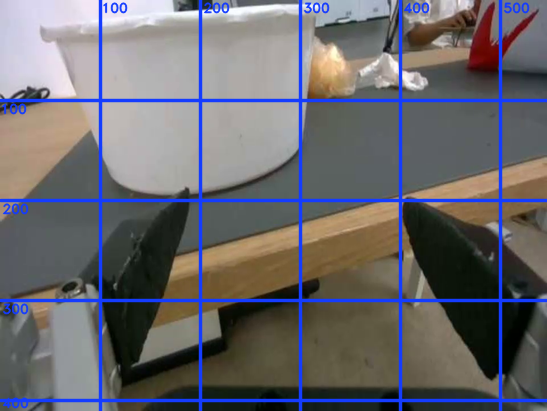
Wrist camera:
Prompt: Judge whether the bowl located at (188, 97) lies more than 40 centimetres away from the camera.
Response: No

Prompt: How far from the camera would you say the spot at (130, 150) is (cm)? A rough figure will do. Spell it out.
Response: Twenty centimetres

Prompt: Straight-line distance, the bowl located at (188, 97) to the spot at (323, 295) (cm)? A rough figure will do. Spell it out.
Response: One hundred fifteen centimetres

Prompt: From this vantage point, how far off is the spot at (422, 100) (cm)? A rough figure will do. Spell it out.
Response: Thirty-nine centimetres

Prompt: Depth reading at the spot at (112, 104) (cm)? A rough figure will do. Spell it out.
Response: Eighteen centimetres

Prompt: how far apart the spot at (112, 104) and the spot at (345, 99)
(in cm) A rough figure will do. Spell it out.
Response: Thirty-three centimetres

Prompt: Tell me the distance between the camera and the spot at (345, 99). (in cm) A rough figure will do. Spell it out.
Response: Forty-two centimetres

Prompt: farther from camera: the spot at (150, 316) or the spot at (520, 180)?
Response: The spot at (520, 180)

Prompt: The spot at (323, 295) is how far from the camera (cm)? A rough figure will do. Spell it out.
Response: One hundred twenty-four centimetres

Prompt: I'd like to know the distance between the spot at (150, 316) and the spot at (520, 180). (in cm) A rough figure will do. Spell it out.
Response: Twenty-seven centimetres

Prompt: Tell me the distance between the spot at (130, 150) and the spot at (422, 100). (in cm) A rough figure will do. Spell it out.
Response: Thirty-eight centimetres

